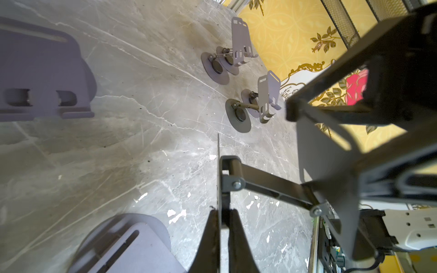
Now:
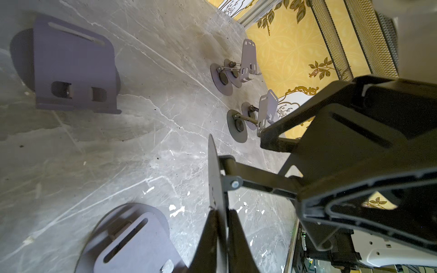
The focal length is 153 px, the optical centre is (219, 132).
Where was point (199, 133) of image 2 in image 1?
[194, 128]
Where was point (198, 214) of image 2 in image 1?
[202, 216]
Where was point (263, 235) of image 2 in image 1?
[281, 229]
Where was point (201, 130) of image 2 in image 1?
[197, 124]
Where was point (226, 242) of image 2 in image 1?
on the gripper
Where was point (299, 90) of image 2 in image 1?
[303, 68]
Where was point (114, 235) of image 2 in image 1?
[100, 253]
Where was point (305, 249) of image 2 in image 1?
[330, 237]
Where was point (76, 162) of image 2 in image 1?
[48, 177]
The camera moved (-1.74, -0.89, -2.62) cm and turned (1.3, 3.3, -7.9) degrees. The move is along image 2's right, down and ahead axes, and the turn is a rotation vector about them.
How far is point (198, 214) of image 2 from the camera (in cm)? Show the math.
Same point in image 1: (202, 216)
Lens distortion: small, but non-square pixels can throw off triangulation
Depth ≈ 22.7 cm
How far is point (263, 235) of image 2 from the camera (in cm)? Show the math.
Same point in image 1: (281, 229)
Lens distortion: small, but non-square pixels can throw off triangulation
Depth ≈ 33.6 cm
